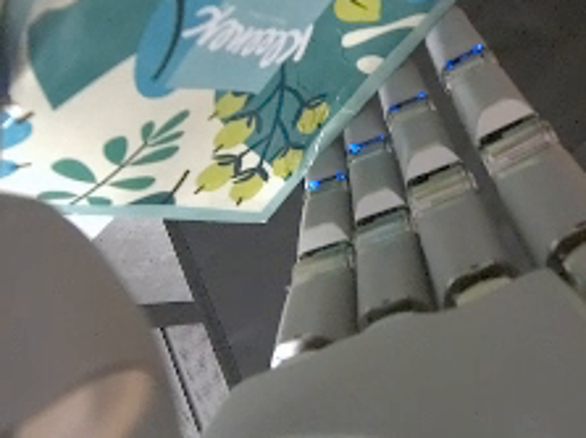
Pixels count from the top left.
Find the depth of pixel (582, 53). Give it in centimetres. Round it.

It's roughly 59 cm from the lens.

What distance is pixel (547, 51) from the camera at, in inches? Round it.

Around 24 in.

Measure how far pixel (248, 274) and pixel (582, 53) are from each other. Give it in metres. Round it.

Somewhere around 0.54 m.

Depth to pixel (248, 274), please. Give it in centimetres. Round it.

91 cm, roughly.

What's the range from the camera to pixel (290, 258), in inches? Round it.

Roughly 34 in.

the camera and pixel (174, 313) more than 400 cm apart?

No.

